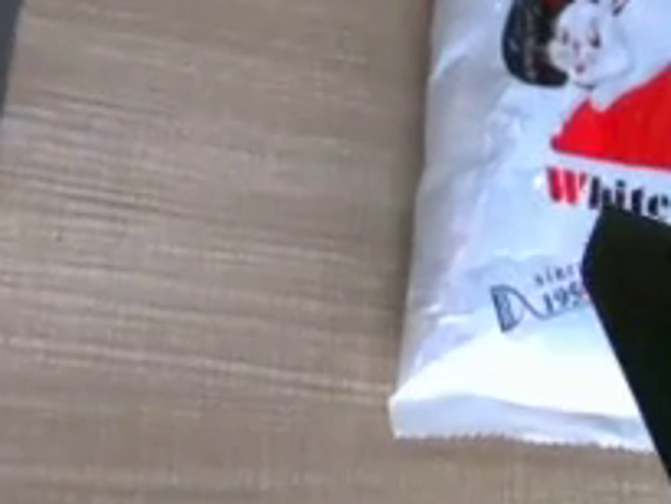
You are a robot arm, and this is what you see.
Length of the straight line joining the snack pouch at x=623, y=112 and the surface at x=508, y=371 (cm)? Approximately 8.1 centimetres.
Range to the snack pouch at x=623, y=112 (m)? Approximately 0.331 metres.
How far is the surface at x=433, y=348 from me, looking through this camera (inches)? Approximately 12.2 inches.
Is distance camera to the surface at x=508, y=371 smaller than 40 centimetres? Yes.
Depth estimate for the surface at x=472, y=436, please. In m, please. Approximately 0.330 metres.
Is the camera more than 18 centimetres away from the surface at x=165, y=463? Yes.
